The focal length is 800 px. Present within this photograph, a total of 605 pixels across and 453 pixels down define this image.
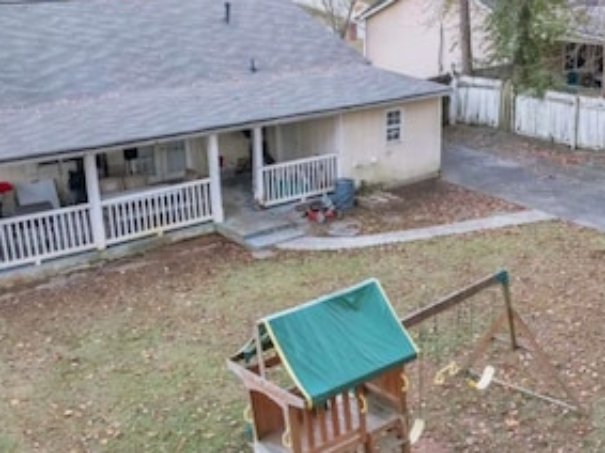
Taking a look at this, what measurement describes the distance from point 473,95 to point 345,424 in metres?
19.7

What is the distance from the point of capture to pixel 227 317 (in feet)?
41.8

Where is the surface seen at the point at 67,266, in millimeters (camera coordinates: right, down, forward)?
(-4230, 754, 15011)

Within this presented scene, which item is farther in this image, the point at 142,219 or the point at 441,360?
the point at 142,219

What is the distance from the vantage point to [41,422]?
10.1m

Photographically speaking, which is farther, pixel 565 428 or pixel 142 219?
pixel 142 219

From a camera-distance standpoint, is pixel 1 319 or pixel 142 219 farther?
pixel 142 219

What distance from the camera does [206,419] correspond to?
32.0 ft

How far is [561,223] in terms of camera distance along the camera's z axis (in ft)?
53.2

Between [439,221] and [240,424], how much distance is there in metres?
8.60

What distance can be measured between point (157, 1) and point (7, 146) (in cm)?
879

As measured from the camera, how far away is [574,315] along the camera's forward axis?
39.0 ft

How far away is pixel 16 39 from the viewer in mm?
19087

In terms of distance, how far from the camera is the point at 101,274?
49.0ft

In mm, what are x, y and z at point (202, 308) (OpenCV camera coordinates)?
(-1614, 1360, 13185)

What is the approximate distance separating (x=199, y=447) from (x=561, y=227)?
968 cm

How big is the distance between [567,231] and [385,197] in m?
4.40

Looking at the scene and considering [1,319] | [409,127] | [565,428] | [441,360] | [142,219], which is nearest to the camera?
[565,428]

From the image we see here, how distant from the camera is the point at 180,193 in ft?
54.0

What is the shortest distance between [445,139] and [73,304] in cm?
1364

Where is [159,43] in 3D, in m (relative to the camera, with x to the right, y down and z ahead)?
(-3.40, -4.37, 20.28)

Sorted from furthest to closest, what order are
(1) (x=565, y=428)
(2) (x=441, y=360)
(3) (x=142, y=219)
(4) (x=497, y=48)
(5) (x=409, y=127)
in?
(4) (x=497, y=48), (5) (x=409, y=127), (3) (x=142, y=219), (2) (x=441, y=360), (1) (x=565, y=428)

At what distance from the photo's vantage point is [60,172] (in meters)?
17.6
